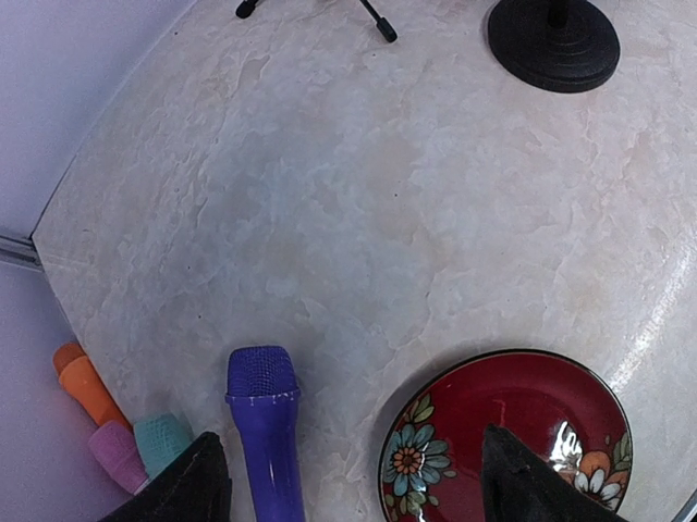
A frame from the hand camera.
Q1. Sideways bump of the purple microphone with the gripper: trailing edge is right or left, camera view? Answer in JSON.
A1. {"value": "right"}

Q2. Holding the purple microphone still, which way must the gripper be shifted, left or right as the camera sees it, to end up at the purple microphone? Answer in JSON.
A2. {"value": "left"}

